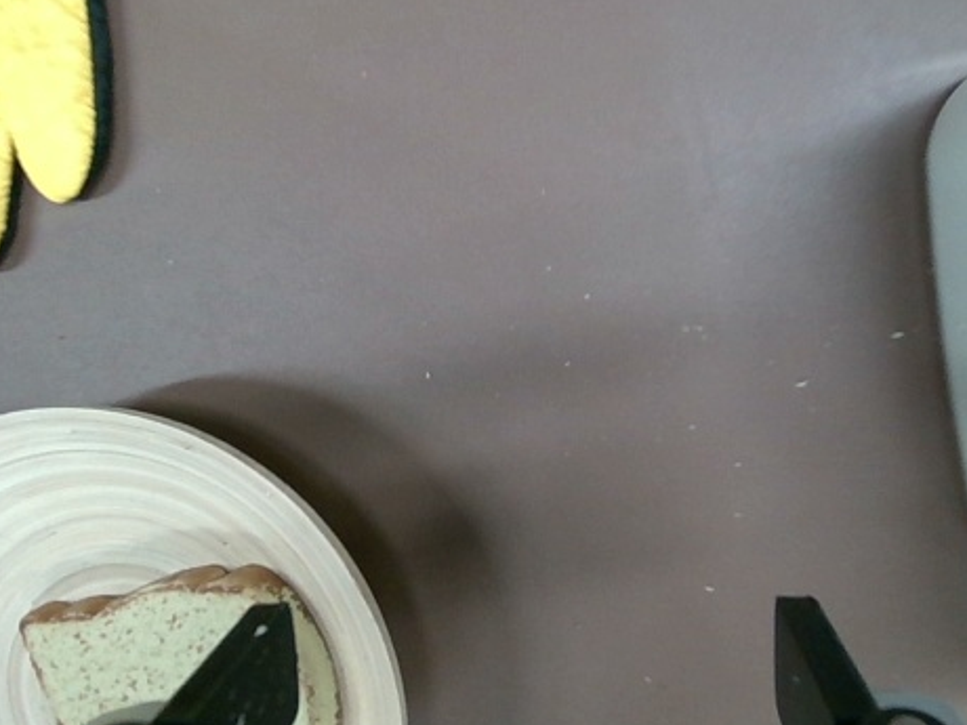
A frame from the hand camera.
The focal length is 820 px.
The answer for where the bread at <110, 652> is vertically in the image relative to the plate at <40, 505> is down.
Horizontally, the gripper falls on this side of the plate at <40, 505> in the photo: right
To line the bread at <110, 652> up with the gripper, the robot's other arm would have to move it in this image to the right.
